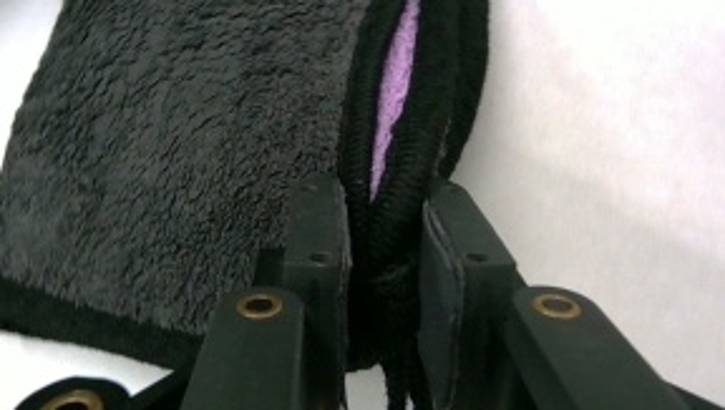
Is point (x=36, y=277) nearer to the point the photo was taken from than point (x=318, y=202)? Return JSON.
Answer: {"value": false}
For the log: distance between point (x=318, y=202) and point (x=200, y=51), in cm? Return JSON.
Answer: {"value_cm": 9.2}
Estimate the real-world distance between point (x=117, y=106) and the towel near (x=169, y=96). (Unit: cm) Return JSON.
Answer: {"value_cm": 1.9}
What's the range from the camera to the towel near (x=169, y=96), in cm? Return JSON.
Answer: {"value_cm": 16.0}
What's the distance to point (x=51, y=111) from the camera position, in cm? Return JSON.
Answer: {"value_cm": 17.0}
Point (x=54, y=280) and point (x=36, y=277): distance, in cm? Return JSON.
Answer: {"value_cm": 0.8}
